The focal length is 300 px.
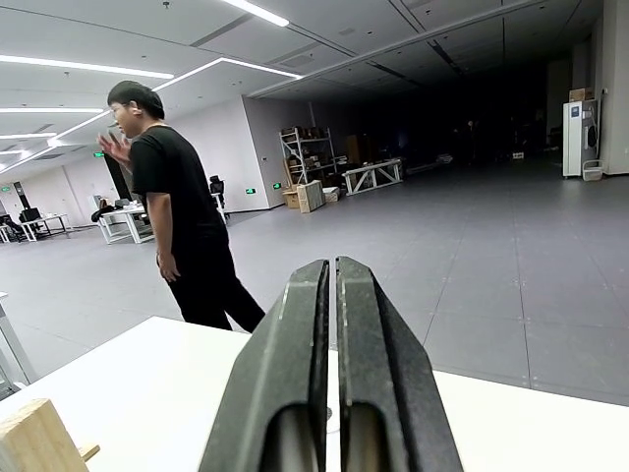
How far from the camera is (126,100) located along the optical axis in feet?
3.896

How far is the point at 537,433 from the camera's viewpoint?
1.169 ft

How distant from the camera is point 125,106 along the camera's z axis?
1.191 metres

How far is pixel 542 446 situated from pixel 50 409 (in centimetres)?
48.3

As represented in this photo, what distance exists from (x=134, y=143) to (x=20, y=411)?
1.138 m

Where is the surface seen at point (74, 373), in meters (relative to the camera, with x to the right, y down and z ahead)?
(-0.587, 0.285, 0.699)

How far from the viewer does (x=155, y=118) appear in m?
1.261

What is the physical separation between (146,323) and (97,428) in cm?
40.3

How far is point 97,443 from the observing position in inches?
18.70

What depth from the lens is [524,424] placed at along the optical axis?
0.370 meters

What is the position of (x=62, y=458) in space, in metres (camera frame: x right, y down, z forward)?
(-0.198, 0.157, 0.221)

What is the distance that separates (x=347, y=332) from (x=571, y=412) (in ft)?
1.541

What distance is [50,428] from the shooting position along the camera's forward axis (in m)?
0.218

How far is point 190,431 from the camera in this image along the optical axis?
0.468m

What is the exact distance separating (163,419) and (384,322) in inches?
23.08

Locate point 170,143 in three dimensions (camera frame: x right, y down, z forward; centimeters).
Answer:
(-59.4, -42.0, 115.7)

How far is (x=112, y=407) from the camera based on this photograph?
0.557 metres

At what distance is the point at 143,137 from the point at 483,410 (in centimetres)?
130.6
